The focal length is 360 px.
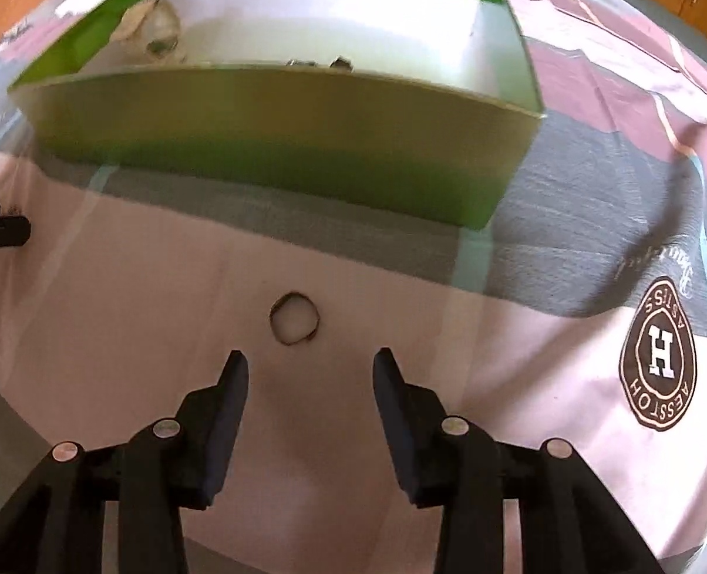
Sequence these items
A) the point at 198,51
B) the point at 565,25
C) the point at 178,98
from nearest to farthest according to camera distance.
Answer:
the point at 178,98, the point at 198,51, the point at 565,25

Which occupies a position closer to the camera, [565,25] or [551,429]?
[551,429]

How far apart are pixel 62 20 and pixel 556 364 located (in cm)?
69.7

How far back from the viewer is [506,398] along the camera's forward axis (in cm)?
13.3

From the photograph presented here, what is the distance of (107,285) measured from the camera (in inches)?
5.72

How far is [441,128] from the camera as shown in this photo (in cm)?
11.3

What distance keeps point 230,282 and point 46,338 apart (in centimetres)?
10.5

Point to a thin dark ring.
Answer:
[294,318]

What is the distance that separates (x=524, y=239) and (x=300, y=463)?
0.14m

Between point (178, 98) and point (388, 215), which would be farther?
point (388, 215)

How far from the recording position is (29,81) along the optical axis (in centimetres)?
12.5

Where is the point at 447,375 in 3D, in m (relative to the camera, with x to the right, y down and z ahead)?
(0.038, 0.035, 0.138)

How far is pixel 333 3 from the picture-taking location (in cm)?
23.0

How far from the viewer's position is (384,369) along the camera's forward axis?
0.11 m

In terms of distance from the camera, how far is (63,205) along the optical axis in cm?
16.2

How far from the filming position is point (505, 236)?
0.16m

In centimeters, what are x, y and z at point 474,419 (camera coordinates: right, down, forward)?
(4.9, 5.2, 13.1)

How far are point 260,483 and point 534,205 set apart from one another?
181mm
